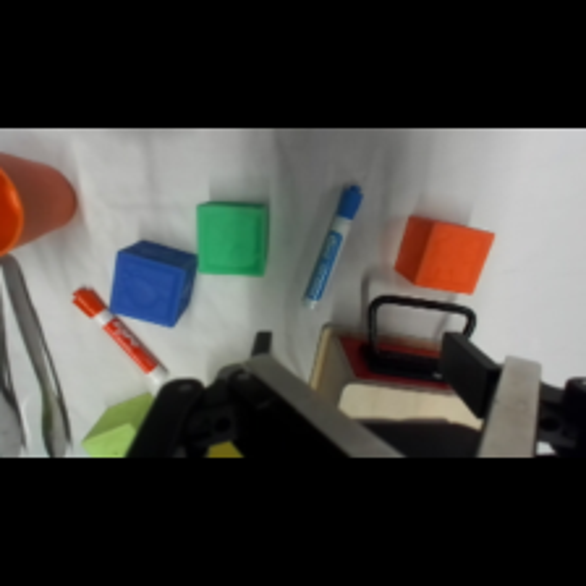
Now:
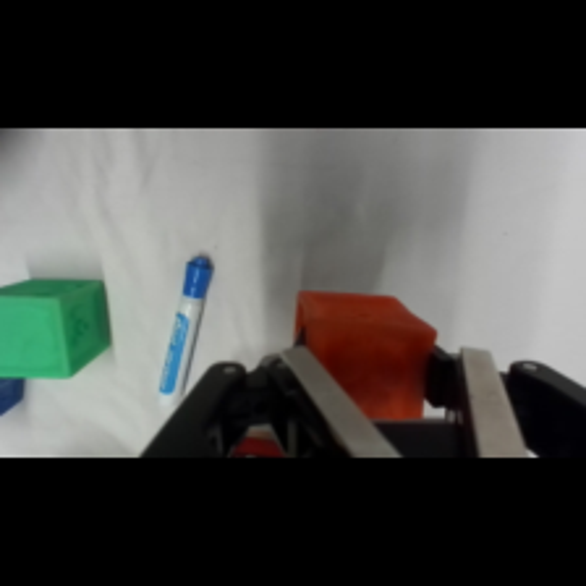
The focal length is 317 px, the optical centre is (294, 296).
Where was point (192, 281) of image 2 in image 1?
[351, 205]
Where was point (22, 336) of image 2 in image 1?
[232, 239]
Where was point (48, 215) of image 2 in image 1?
[231, 145]
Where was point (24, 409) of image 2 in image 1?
[190, 313]
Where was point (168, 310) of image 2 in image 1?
[319, 230]
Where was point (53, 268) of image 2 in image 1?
[230, 191]
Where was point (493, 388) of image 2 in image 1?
on the gripper
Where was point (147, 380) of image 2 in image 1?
[293, 291]
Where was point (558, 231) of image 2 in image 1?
out of view
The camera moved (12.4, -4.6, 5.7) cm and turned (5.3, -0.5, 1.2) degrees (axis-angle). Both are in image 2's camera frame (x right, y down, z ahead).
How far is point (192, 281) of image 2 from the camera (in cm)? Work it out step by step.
Match in image 1: (351, 205)
Lens distortion: small
With the camera's turn undone = (351, 205) rotated by (-5.3, 0.5, -1.2) degrees = (351, 235)
Disparity in x = 351 - 192 = 159 px
Pixels from centre = 351 - 294 = 57 px
Depth = (focal length * move right - pixels from centre * move ahead) / disparity = (317 * 12.4 - 57 * 5.7) / 159 = (3930.8 - 324.9) / 159 = 3605.9 / 159 = 22.7 cm
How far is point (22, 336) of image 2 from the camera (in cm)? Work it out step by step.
Match in image 1: (232, 239)
Lens distortion: small
With the camera's turn undone = (232, 239) rotated by (-5.3, 0.5, -1.2) degrees = (235, 270)
Disparity in x = 235 - 22 = 213 px
Pixels from centre = 235 - 294 = -59 px
Depth = (focal length * move right - pixels from centre * move ahead) / disparity = (317 * 12.4 - (-59) * 5.7) / 213 = (3930.8 - (-336.3)) / 213 = 4267.1 / 213 = 20.0 cm
